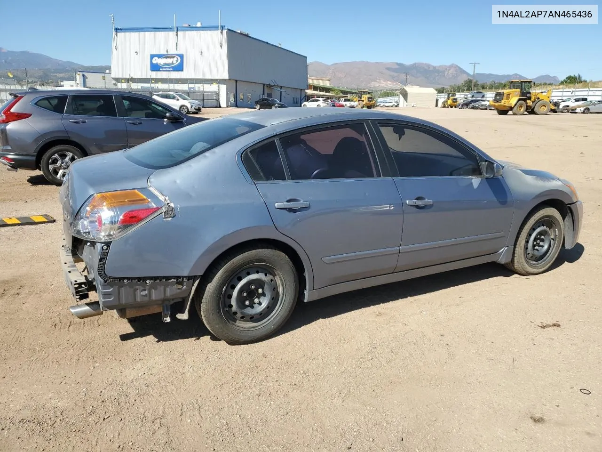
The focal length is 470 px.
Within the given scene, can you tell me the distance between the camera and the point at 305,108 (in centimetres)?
387

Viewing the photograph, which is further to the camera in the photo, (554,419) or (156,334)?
(156,334)

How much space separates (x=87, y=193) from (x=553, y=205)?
14.2 ft

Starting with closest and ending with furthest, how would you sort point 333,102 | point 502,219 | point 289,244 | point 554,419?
point 554,419
point 289,244
point 502,219
point 333,102

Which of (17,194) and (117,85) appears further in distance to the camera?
(117,85)

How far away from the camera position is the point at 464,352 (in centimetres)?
336

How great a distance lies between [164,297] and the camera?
3.02 m

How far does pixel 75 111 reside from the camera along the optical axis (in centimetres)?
853

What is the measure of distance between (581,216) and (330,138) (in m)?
3.00

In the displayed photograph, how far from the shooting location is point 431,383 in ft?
9.82

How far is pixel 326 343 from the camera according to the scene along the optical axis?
345 centimetres

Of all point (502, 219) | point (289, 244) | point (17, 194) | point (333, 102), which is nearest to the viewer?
point (289, 244)

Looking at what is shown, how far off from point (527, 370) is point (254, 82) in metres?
63.7

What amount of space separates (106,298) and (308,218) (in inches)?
55.2

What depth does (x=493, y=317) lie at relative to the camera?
12.8 ft

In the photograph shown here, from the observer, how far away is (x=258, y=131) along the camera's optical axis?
11.2 ft

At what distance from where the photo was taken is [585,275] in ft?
16.0

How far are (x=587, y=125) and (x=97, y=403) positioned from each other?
26.3 m

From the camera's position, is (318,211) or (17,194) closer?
(318,211)

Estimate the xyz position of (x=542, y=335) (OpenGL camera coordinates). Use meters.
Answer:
(1.85, -0.84, -3.62)

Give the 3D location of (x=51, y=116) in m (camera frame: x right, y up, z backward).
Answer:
(-4.36, 1.92, -8.29)

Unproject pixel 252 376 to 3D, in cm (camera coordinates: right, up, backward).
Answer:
(-31, -96, -303)

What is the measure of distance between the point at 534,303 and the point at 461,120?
23896mm
